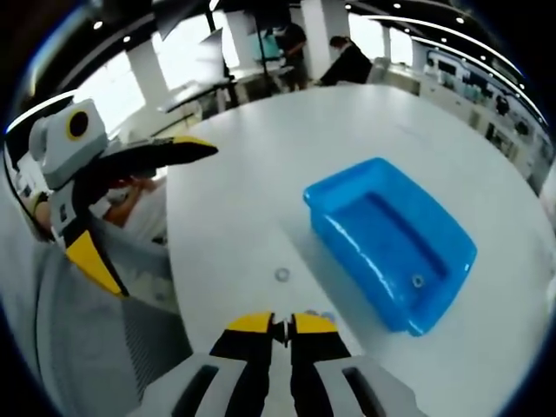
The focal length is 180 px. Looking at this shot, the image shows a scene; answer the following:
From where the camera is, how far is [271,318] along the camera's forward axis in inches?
3.74

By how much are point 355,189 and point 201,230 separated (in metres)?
0.212

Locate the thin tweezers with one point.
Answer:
[280,334]

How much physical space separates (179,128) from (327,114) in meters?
3.513

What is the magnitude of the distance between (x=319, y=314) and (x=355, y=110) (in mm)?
530

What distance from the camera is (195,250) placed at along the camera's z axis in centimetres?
22.1

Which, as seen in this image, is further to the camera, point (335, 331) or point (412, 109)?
point (412, 109)

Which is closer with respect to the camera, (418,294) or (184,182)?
(418,294)

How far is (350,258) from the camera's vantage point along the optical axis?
15.3cm

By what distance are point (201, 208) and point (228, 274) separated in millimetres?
124

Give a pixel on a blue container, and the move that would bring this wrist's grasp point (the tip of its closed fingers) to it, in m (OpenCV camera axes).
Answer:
(391, 239), offset (0.125, -0.043, 0.060)

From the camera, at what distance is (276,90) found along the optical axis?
1826 mm

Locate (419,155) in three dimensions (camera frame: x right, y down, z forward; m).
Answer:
(0.283, -0.137, 0.276)

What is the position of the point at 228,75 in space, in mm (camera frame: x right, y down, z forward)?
(-227, -663, 601)

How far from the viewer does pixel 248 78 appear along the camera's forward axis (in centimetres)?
144.3

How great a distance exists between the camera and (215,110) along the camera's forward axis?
1.751m

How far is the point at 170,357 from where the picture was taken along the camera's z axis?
14.8cm

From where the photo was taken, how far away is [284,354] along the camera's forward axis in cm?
13.7
